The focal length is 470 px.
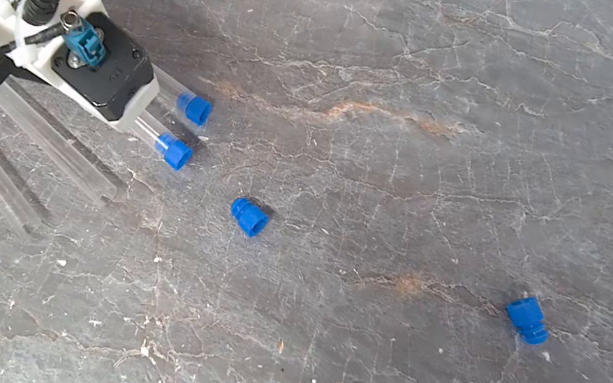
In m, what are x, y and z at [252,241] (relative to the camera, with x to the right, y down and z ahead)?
(-0.035, 0.028, 0.286)

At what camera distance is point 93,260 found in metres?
0.270

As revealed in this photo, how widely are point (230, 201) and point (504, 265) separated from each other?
6.53 inches

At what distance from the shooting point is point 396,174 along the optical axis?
0.311 metres

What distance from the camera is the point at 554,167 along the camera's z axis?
1.064 ft

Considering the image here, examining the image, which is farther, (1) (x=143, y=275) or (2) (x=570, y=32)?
(2) (x=570, y=32)

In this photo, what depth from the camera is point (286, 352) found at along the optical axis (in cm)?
26.7

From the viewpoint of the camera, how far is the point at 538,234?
12.12 inches

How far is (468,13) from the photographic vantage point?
1.184ft

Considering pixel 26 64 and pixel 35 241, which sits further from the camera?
pixel 35 241

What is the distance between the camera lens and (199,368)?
0.259 m

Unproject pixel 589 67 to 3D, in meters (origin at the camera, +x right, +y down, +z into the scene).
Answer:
(0.192, -0.082, 0.354)

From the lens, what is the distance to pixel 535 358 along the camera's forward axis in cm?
28.3

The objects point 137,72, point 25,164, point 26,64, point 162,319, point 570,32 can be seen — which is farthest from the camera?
point 570,32

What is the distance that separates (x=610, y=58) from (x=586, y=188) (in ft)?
0.328

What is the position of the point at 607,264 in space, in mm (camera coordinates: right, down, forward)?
(172, 39, 306)

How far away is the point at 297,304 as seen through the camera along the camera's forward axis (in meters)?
0.276

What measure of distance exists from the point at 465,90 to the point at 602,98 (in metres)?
0.090

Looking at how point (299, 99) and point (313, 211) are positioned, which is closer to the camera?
point (313, 211)

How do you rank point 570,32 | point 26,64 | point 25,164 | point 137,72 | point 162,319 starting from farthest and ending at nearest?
point 570,32
point 25,164
point 162,319
point 137,72
point 26,64

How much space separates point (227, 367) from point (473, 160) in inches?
7.63

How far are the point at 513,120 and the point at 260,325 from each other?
208 millimetres

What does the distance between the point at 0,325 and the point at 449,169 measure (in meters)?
0.286
